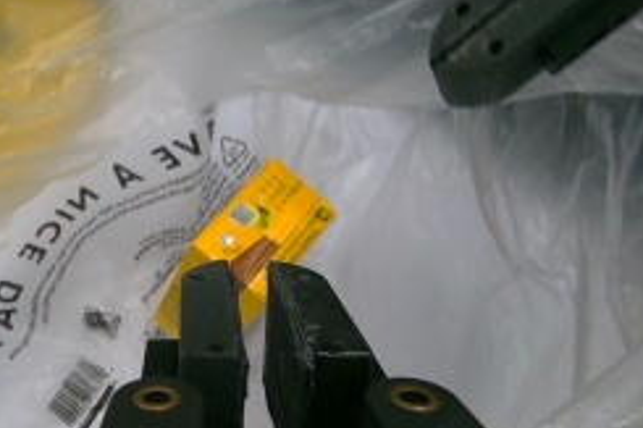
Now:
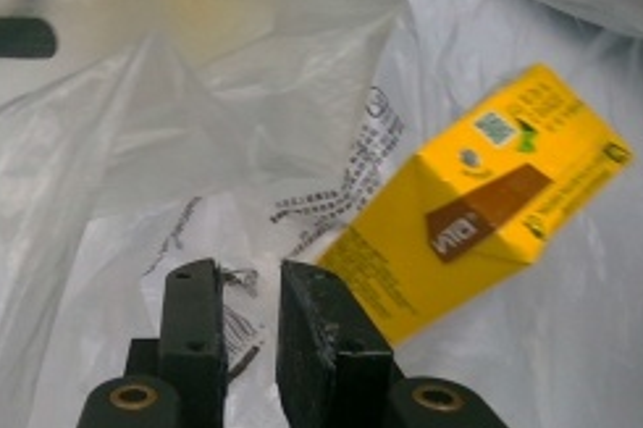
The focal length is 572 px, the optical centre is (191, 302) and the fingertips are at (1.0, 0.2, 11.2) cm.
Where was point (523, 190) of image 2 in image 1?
[261, 255]
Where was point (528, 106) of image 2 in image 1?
[264, 194]
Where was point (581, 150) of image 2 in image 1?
[299, 219]
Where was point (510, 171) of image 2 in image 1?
[253, 244]
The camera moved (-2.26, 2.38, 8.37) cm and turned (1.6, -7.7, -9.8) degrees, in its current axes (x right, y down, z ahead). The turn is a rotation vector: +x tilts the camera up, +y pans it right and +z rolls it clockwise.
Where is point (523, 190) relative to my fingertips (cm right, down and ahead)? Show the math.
Same point in image 1: (261, 255)
Lens distortion: small
Without the rotation = (261, 255) rotated by (-1.6, 7.7, 9.8) degrees = (346, 290)
Parallax in x = 346 - 523 = -177 px
Pixels from centre = 346 - 191 = 155 px
Depth = (focal length * move right - pixels from centre * move ahead) / parallax = (572 * (-2.26) - 155 * 8.37) / (-177) = (-1292.72 - 1297.35) / (-177) = -2590.07 / (-177) = 14.6 cm
Right of the camera = (x - centre x) * depth / focal length = (523 - 191) * 14.6 / 572 = 8.5 cm
Down from the camera = (y - centre y) * depth / focal length = (190 - 302) * 14.6 / 572 = -2.9 cm
Offset = (right, down, depth) - fingertips = (8.5, -2.9, 14.6) - (1.0, 0.2, 11.2) = (7.5, -3.1, 3.4) cm
Between the fingers? no
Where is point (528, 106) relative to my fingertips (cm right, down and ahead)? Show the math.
Same point in image 1: (264, 194)
Lens distortion: small
Without the rotation = (264, 194) rotated by (-1.6, 7.7, 9.8) degrees = (360, 229)
Parallax in x = 360 - 528 = -168 px
Pixels from centre = 360 - 191 = 169 px
Depth = (focal length * move right - pixels from centre * move ahead) / parallax = (572 * (-2.26) - 169 * 8.37) / (-168) = (-1292.72 - 1414.53) / (-168) = -2707.25 / (-168) = 16.1 cm
Right of the camera = (x - centre x) * depth / focal length = (528 - 191) * 16.1 / 572 = 9.5 cm
Down from the camera = (y - centre y) * depth / focal length = (106 - 302) * 16.1 / 572 = -5.5 cm
Offset = (right, down, depth) - fingertips = (9.5, -5.5, 16.1) - (1.0, 0.2, 11.2) = (8.5, -5.7, 4.9) cm
Between the fingers? no
